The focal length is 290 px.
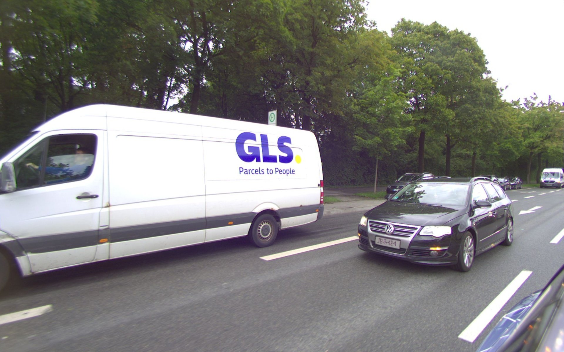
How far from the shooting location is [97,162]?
4.24 m

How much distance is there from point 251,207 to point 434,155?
36634 millimetres

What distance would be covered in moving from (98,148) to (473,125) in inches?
940

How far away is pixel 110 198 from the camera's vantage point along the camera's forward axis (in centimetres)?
427

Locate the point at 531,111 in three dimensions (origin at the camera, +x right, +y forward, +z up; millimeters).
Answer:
(34216, 39387, 7963)

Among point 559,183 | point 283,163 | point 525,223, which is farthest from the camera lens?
point 559,183

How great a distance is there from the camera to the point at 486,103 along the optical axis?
2236 cm

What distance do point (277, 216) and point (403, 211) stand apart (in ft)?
9.78

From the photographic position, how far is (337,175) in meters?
26.5

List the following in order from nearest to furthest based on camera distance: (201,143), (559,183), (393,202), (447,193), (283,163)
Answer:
1. (201,143)
2. (393,202)
3. (283,163)
4. (447,193)
5. (559,183)

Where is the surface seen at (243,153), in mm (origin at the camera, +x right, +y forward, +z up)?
(-690, 5865, 366)

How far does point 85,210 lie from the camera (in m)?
4.08

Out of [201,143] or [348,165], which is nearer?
[201,143]

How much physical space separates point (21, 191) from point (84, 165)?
29.5 inches

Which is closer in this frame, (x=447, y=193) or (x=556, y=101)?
(x=447, y=193)

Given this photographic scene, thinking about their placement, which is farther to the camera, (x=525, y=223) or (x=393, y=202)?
(x=525, y=223)

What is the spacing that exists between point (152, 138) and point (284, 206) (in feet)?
10.0

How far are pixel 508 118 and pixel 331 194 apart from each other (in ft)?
85.9

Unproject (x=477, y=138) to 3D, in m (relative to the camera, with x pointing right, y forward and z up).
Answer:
(17.95, 26.26, 2.97)

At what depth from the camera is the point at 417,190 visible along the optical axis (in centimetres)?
686

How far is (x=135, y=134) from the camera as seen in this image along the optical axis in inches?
181

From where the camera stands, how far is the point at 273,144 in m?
6.44

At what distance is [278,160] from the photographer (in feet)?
21.1
